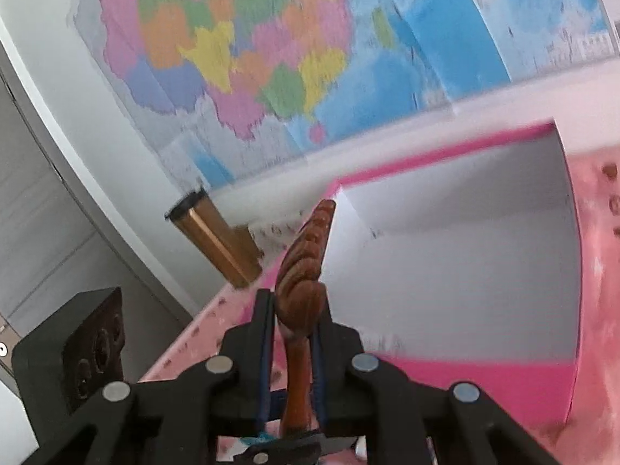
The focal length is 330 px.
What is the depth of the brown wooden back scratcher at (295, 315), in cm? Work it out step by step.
True size ~ 1.3 cm
Endpoints: (277, 314), (318, 318)
Size in the image = sqrt((318 - 277)**2 + (318 - 314)**2) = 41 px
Depth = focal length * true size / size in the image = 330 * 1.3 / 41 = 10.5 cm
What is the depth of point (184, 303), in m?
1.52
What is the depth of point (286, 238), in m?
0.61
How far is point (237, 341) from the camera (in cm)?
8.7
